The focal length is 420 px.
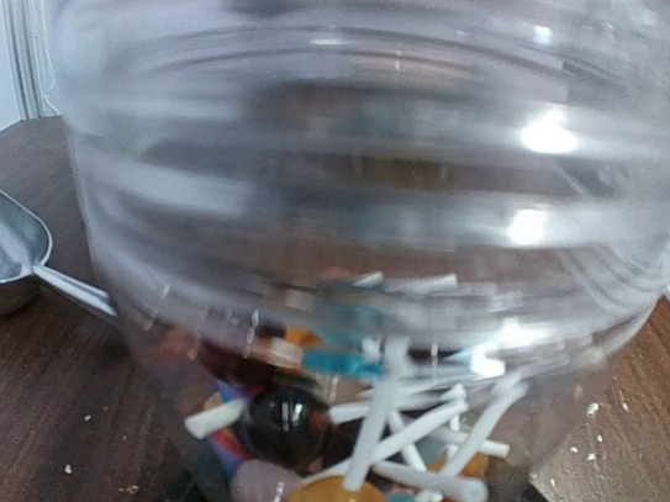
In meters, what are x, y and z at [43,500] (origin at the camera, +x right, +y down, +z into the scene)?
(-0.094, 0.078, 0.094)

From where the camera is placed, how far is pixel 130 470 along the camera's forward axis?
0.109 metres

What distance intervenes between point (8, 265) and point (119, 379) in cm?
9.7

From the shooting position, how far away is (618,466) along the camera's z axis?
0.353ft

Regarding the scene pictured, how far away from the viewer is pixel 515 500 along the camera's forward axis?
65 millimetres

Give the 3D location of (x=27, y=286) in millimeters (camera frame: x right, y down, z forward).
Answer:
(-138, 15, 151)

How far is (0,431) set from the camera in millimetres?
110

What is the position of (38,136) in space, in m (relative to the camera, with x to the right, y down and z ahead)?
(-0.362, -0.141, 0.408)

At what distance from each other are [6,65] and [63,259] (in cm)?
53.4

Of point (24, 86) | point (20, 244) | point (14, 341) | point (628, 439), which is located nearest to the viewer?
point (628, 439)

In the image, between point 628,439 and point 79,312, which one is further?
point 79,312

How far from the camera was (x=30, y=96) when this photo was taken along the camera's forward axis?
521mm

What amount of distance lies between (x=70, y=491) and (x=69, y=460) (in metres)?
0.012

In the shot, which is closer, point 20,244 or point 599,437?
point 599,437

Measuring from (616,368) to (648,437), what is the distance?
3.6cm

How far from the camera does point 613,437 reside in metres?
0.118

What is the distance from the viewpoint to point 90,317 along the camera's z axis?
165mm

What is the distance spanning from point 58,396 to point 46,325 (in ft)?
0.152

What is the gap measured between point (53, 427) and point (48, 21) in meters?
0.656

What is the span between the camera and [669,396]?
130mm

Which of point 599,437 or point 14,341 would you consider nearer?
point 599,437

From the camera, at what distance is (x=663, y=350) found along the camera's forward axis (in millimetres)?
152

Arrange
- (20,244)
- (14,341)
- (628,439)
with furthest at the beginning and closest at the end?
1. (20,244)
2. (14,341)
3. (628,439)
